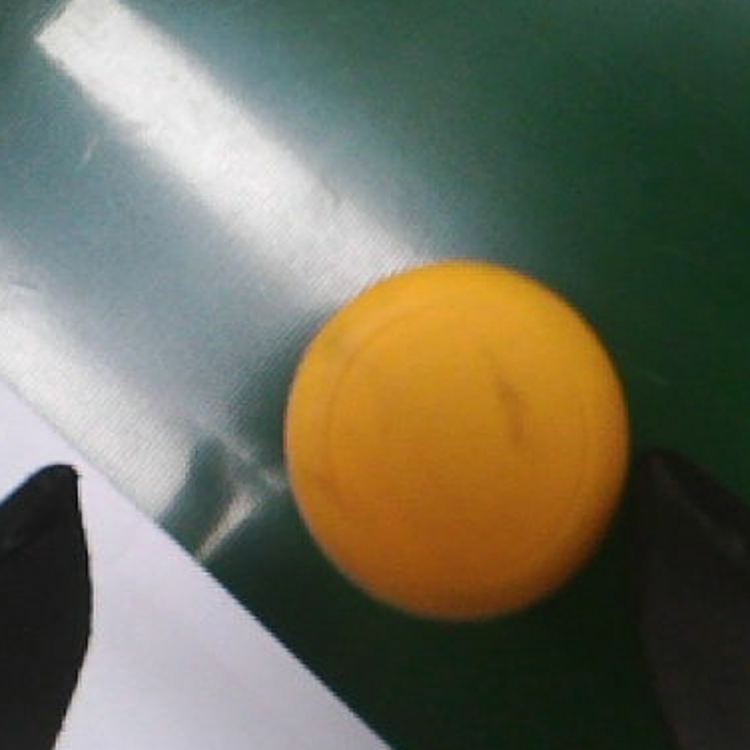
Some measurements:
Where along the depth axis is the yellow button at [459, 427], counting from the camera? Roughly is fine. 0.11 metres
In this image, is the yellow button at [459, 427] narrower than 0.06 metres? Yep
